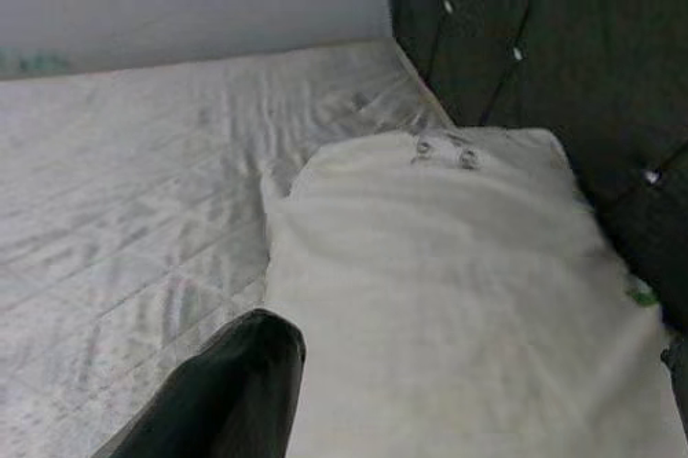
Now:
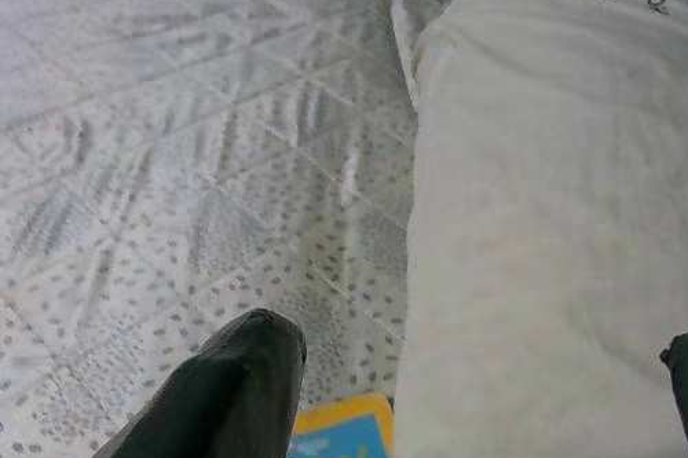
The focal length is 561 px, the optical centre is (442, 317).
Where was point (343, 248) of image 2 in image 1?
hidden
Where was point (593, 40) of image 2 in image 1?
[404, 212]
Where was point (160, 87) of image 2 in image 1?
[21, 314]
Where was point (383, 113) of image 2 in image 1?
[251, 291]
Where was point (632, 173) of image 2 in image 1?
[434, 358]
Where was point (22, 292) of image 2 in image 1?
out of view
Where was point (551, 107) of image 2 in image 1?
[361, 294]
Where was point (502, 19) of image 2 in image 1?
[326, 201]
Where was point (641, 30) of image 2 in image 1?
[449, 193]
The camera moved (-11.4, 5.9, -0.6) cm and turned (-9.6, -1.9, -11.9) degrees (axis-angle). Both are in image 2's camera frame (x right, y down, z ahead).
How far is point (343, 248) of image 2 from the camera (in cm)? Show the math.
Same point in image 1: hidden, so can't triangulate
Depth by eye ≈ 53.5 cm
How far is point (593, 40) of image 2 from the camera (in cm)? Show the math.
Same point in image 1: (404, 212)
Lens distortion: small
Corrected for the turn = (404, 212) rotated by (9.6, 1.9, 11.9) degrees = (455, 107)
Shift in x = 455 - 593 = -138 px
Pixels from centre = 455 - 442 = 13 px
Depth = (focal length * move right - pixels from centre * move ahead) / shift = (561 * (-11.4) - 13 * (-0.6)) / (-138) = (-6395.4 - (-7.8)) / (-138) = -6387.6 / (-138) = 46.3 cm
